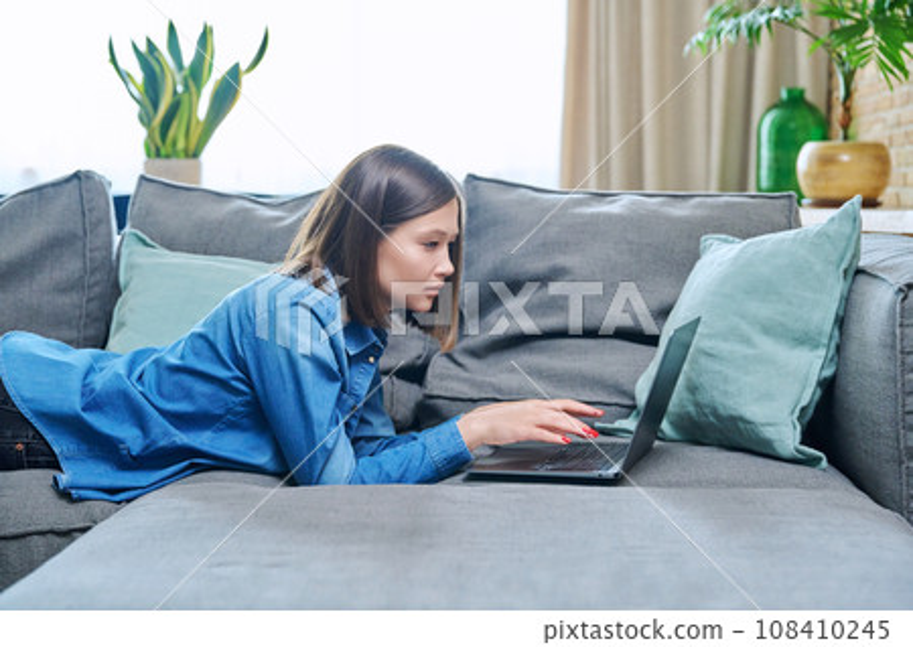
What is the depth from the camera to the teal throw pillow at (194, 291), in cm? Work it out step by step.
Edge pixels: (117, 267), (274, 267)
Actual size across the view ≈ 27.0 cm
Size in pixels = 274 − 117 = 157 px
Focal length ≈ 960 px
Depth = focal length × actual size ÷ size in pixels = 960 × 27.0 ÷ 157 = 165.1 cm
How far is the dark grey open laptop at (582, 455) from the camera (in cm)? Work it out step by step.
Edge pixels: (466, 479), (696, 332)
Actual size across the view ≈ 36.0 cm
Size in pixels = √((696 − 466)² + (479 − 332)²) = 273 px
Depth = focal length × actual size ÷ size in pixels = 960 × 36.0 ÷ 273 = 126.6 cm
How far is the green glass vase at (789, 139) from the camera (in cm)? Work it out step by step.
Edge pixels: (801, 87), (758, 192)
Actual size across the view ≈ 34.2 cm
Size in pixels = √((801 − 758)² + (192 − 87)²) = 113 px
Depth = focal length × actual size ÷ size in pixels = 960 × 34.2 ÷ 113 = 290.5 cm
